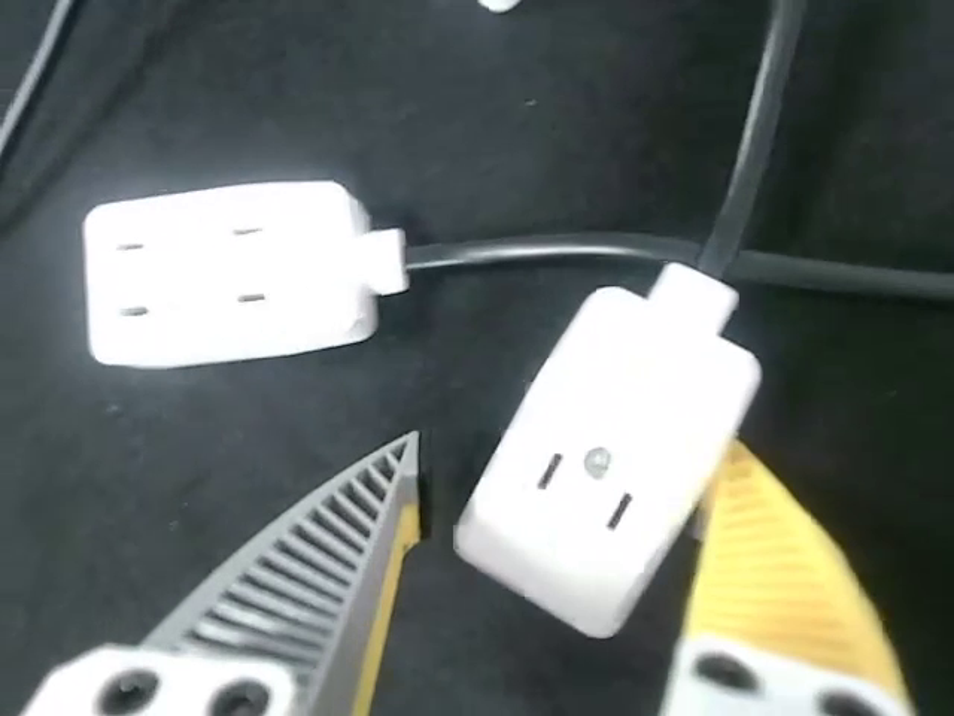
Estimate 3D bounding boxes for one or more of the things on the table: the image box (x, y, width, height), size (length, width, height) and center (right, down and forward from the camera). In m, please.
white power outlet: [83, 182, 324, 186], [0.053, 0.029, 0.022], [-0.040, -0.014, 0.123] m

